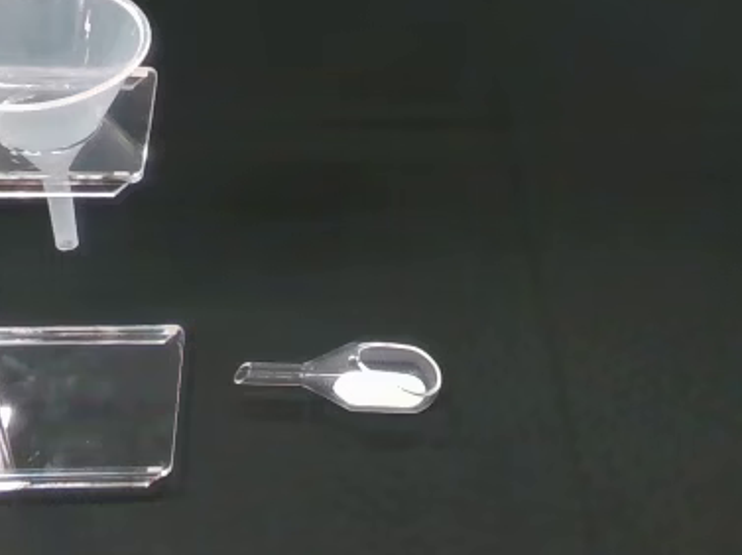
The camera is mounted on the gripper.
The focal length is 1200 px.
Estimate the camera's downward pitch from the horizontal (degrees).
Around 46 degrees
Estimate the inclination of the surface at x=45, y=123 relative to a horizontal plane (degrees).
Around 64 degrees
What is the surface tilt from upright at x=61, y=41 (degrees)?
Around 27 degrees
